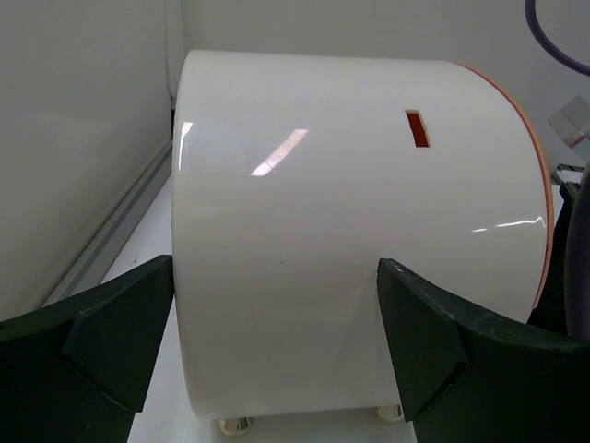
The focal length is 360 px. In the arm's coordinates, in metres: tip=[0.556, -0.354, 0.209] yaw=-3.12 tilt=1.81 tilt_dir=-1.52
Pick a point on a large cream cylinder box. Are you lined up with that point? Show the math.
Large cream cylinder box: at (320, 166)
Spot straight below the gripper: (275, 265)
Gap right in the image ≈ 0.015 m
Gap up in the image ≈ 0.023 m
Image right, in the arm's axes = (cos(yaw), sin(yaw)) = (cos(-3.12), sin(-3.12)) = (-1.000, -0.022)
Image up, in the arm's axes = (-sin(yaw), cos(yaw)) = (0.022, -1.000)
Move = gap right * image right + gap up * image up = 0.015 * (-1.000, -0.022) + 0.023 * (0.022, -1.000) = (-0.014, -0.023) m
Goal = tip + move = (0.556, -0.354) + (-0.014, -0.023) = (0.542, -0.377) m
Distance to move = sqrt((-0.014)^2 + (-0.023)^2) = 0.027 m
Lined up (within 0.02 m)? 0.027 >= 0.02, so no
